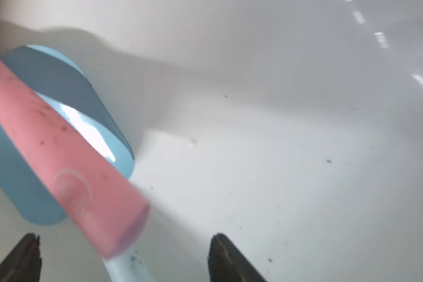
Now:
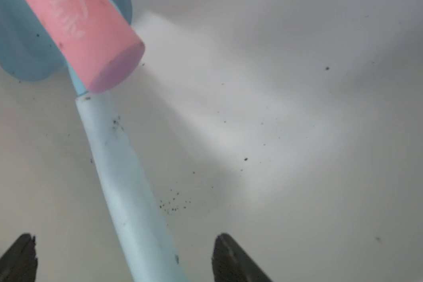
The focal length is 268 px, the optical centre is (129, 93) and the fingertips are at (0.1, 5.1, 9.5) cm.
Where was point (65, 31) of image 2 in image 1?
[76, 212]
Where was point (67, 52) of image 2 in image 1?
[82, 229]
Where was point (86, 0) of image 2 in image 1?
[90, 180]
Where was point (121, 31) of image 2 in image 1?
[125, 202]
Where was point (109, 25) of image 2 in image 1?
[114, 199]
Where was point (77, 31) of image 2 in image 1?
[86, 213]
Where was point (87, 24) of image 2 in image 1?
[94, 205]
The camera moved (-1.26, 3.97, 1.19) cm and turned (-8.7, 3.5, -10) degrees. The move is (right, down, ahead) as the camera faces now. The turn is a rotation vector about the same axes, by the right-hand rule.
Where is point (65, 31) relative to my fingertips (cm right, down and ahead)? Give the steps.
In image 1: (76, 212)
Lens distortion: small, but non-square pixels can throw off triangulation
Estimated depth ≈ 9.6 cm
Right of the camera ≈ -2.3 cm
Down from the camera ≈ -2.0 cm
From the fingertips = (right, down, depth) - fingertips = (-2.3, -2.0, 9.6) - (0.1, 5.1, 9.5) = (-2.4, -7.1, 0.1) cm
Would closing now pinch that exact spot? no
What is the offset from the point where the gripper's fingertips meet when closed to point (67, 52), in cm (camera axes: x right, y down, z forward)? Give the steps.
In image 1: (82, 229)
Lens distortion: small, but non-square pixels can throw off triangulation
Estimated depth ≈ 9.7 cm
Right of the camera = (x - centre x) × depth / focal length = (67 - 129) × 9.7 / 268 = -2.2 cm
Down from the camera = (y - centre y) × depth / focal length = (52 - 93) × 9.7 / 268 = -1.5 cm
From the fingertips = (right, down, depth) - fingertips = (-2.2, -1.5, 9.7) - (0.1, 5.1, 9.5) = (-2.3, -6.6, 0.2) cm
Would closing now pinch that exact spot? no
